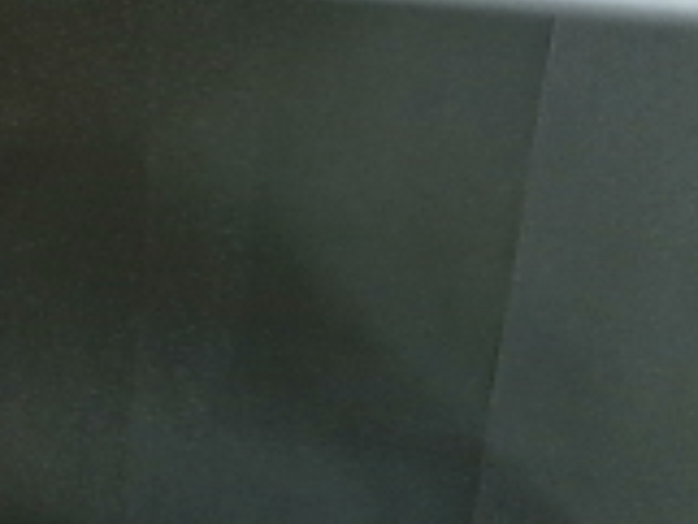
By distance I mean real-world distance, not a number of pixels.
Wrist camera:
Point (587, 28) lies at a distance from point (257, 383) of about 16.9 cm.
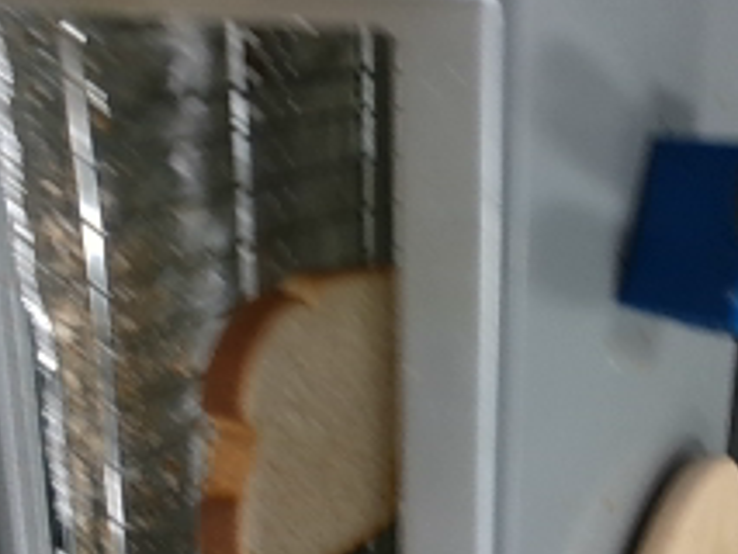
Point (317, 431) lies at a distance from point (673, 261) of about 13.9 cm.
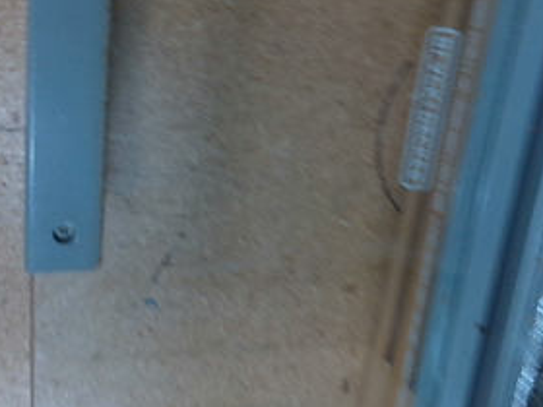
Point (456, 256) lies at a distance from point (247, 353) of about 12.2 cm.
